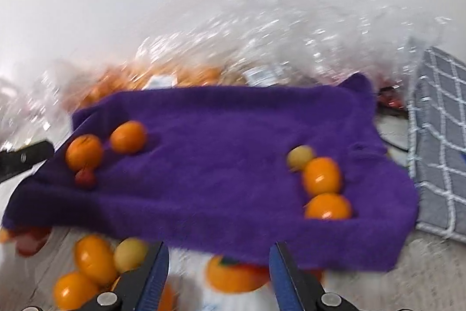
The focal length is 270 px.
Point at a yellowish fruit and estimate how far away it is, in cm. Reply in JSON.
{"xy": [299, 156], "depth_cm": 23.5}
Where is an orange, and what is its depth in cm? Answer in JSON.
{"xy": [74, 289], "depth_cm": 15.0}
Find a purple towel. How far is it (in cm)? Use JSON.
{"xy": [212, 183], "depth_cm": 24.7}
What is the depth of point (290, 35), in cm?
34.3
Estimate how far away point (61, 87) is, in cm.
38.1
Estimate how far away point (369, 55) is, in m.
0.28
